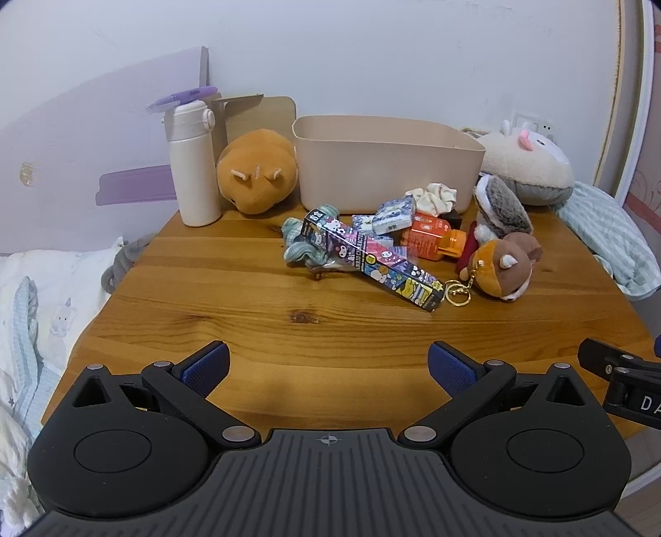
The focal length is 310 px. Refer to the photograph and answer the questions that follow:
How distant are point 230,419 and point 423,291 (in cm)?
25.4

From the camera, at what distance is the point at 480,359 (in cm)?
25.3

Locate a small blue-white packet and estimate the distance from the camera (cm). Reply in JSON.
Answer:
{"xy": [395, 215], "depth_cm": 35.9}

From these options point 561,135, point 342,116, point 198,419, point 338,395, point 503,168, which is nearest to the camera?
point 198,419

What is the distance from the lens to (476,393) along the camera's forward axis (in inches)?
2.99

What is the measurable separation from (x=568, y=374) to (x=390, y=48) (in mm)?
745

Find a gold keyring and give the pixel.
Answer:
[457,294]

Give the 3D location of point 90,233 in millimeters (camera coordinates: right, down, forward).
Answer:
(-757, -118, 755)

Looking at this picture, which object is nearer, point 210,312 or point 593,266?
point 210,312

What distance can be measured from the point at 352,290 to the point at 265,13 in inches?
26.53

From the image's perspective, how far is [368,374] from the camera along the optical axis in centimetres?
24.5

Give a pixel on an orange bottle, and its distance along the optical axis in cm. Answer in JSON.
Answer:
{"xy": [432, 240], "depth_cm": 35.2}

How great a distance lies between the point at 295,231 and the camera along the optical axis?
1.127 feet

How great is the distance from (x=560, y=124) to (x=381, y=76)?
542mm

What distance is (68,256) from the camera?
0.754 m

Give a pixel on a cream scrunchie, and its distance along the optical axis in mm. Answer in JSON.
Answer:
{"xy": [434, 196], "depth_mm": 387}

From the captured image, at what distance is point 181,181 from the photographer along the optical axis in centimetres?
38.2

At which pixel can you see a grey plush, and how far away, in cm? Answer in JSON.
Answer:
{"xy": [500, 207], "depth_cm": 31.7}

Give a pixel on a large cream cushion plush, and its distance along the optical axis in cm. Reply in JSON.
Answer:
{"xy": [533, 161], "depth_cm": 44.0}

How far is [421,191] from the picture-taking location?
1.334ft

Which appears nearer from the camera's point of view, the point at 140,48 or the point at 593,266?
the point at 593,266

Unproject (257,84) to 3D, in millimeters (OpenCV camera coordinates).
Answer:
(-177, -451, 639)

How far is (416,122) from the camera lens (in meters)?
0.540
